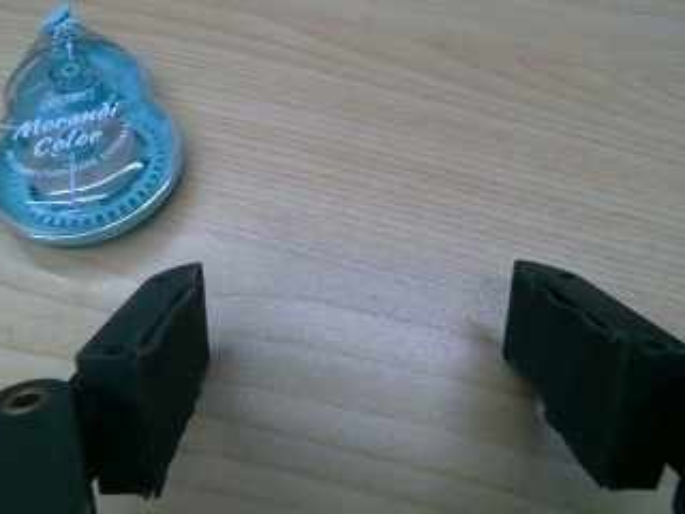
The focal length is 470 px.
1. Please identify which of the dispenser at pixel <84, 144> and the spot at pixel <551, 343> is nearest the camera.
the spot at pixel <551, 343>
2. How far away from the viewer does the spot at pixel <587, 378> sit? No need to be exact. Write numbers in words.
three inches
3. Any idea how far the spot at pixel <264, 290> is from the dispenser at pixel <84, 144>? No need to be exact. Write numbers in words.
two inches
